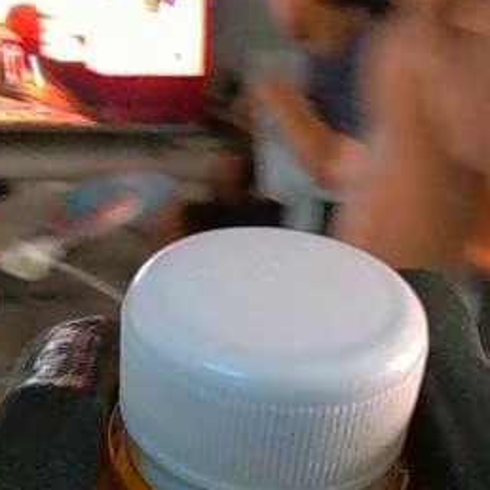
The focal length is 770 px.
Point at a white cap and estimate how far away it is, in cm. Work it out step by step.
Location: (274, 344)
Edges: (121, 350), (411, 414)
Size in the image = sqrt((411 - 121)^2 + (414 - 350)^2) = 297 px
Real size ≈ 2.6 cm
Distance = focal length * real size / size in the image = 770 * 2.6 / 297 = 6.7 cm
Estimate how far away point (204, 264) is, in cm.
7.5
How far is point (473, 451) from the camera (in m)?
0.064
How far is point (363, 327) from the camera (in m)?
0.067
